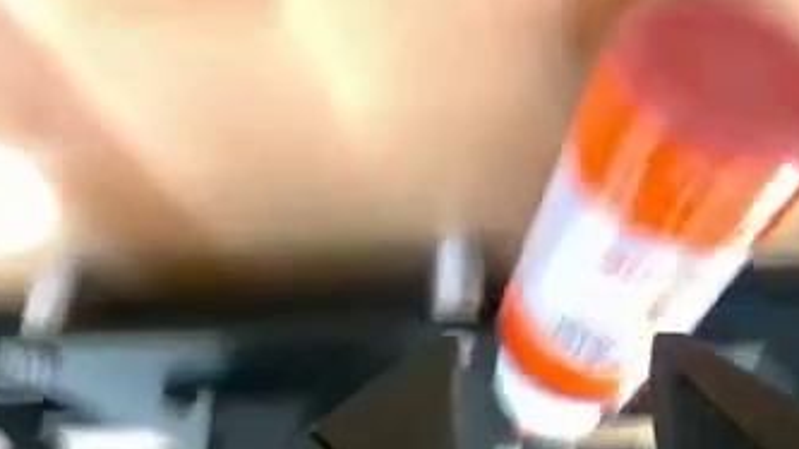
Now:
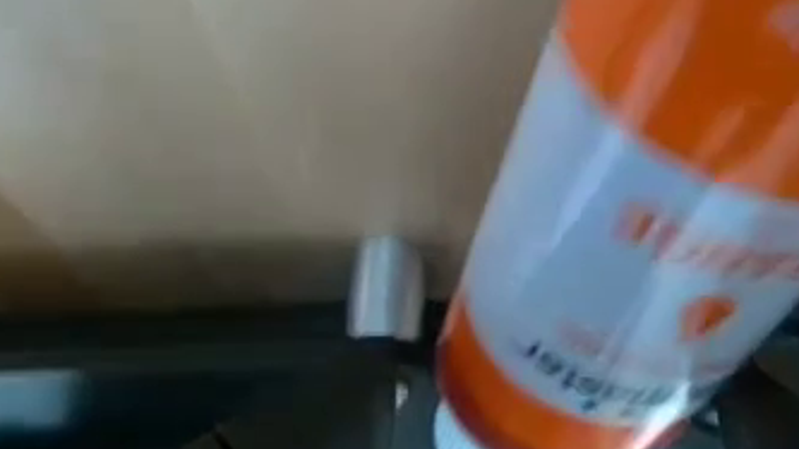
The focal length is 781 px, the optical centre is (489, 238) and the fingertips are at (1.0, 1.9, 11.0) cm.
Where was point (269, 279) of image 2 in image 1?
[371, 265]
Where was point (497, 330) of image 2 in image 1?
[534, 318]
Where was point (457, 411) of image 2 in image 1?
[508, 364]
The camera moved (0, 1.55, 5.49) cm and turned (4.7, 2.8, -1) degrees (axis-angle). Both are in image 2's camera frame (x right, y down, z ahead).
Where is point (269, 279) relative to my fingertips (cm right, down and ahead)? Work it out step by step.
In image 1: (371, 265)
Lens distortion: small
Without the rotation = (371, 265) rotated by (-4.7, -2.8, 1) degrees = (330, 328)
Parallax in x = 330 − 269 = 61 px
Pixels from centre = 330 − 489 = -159 px
Depth = (focal length × move right − pixels from centre × move ahead) ÷ parallax = (781 × 0 − (-159) × 5.49) ÷ 61 = (0 − (-872.91)) ÷ 61 = 872.91 ÷ 61 = 14.3 cm
Right of the camera = (x − centre x) × depth ÷ focal length = (269 − 489) × 14.3 ÷ 781 = -4.0 cm
Down from the camera = (y − centre y) × depth ÷ focal length = (279 − 238) × 14.3 ÷ 781 = 0.8 cm
Offset = (right, down, depth) − fingertips = (-4.0, 0.8, 14.3) − (1.0, 1.9, 11.0) = (-5.0, -1.1, 3.3) cm
Between the fingers? no
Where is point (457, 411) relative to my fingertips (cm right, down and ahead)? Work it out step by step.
In image 1: (508, 364)
Lens distortion: small, but the parallax is too slight for a reliable depth
Depth ≈ 10.2 cm
Right of the camera = (x − centre x) × depth ÷ focal length = (457 − 489) × 10.2 ÷ 781 = -0.4 cm
Down from the camera = (y − centre y) × depth ÷ focal length = (411 − 238) × 10.2 ÷ 781 = 2.3 cm
Offset = (right, down, depth) − fingertips = (-0.4, 2.3, 10.2) − (1.0, 1.9, 11.0) = (-1.4, 0.4, -0.8) cm
Between the fingers? yes
